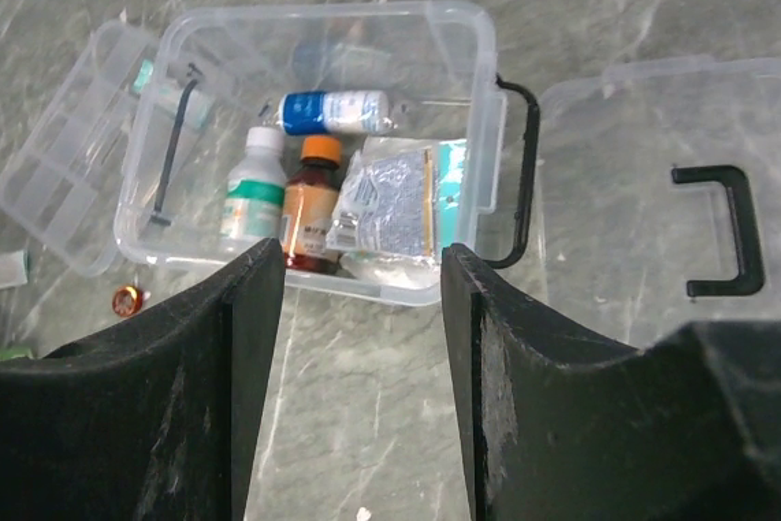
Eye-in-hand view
**Question:** To line up the gripper with the box lid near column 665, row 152, which way, left or right, should the box lid be moved in the camera's view?
**Answer:** left

**Question:** Turning the picture 90 degrees anticlockwise into portrait, which half would hold the box lid, the top or bottom?
**Answer:** top

**Question:** To bring the black handle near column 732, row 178 within the gripper's grasp, should the gripper travel toward the camera image's right side?
**Answer:** yes

**Question:** If this photo were cropped to just its right half, would most of the black handle survive the crop?
**Answer:** yes

